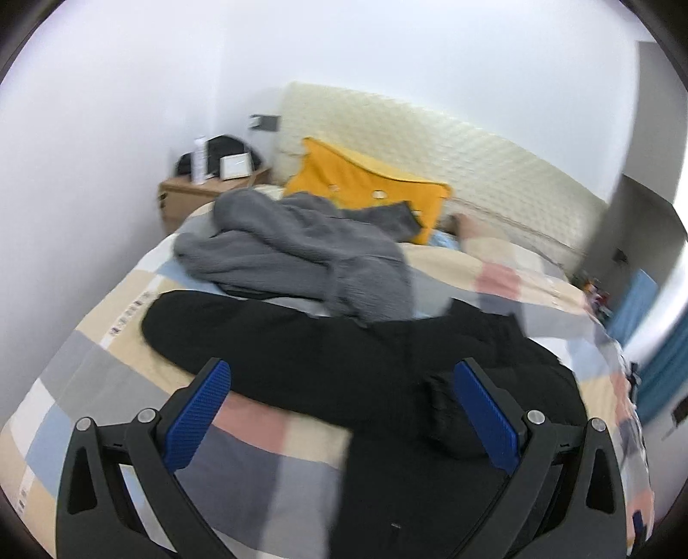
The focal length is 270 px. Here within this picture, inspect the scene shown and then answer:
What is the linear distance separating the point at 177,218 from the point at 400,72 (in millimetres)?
1226

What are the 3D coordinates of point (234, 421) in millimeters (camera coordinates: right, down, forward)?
(-163, 213, 346)

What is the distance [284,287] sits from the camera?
573 millimetres

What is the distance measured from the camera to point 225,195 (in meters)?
0.692

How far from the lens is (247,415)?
0.361 meters

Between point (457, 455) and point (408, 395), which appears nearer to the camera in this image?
point (457, 455)

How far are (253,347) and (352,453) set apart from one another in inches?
8.90

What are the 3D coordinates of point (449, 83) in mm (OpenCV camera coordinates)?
(492, -900, 860)

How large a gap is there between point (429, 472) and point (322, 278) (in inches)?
17.47

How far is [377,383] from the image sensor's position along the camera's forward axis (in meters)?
0.409

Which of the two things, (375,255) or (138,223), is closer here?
(375,255)

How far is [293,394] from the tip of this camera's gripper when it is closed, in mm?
284

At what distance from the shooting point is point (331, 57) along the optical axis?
894 mm

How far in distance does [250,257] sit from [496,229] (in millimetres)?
1020

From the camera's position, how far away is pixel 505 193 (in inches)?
39.50

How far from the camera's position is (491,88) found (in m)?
0.815

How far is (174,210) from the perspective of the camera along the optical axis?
101.1 centimetres

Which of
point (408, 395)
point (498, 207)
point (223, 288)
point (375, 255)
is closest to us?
point (408, 395)

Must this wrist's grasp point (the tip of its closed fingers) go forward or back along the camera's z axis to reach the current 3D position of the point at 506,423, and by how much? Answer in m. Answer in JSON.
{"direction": "back", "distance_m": 0.066}

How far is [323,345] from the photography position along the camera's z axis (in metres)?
0.430

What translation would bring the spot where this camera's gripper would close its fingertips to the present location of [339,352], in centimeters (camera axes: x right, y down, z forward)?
(-0.2, 7.7, 29.4)

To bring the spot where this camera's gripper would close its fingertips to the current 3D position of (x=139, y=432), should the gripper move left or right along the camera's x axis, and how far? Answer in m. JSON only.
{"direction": "left", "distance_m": 0.062}

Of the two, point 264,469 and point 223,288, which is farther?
point 223,288

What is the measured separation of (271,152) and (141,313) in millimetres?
1084

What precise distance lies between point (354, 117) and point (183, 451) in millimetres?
1197

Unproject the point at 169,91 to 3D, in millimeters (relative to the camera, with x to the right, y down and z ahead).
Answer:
(-767, -860, 757)

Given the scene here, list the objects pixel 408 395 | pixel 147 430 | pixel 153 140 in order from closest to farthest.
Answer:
pixel 147 430 < pixel 408 395 < pixel 153 140
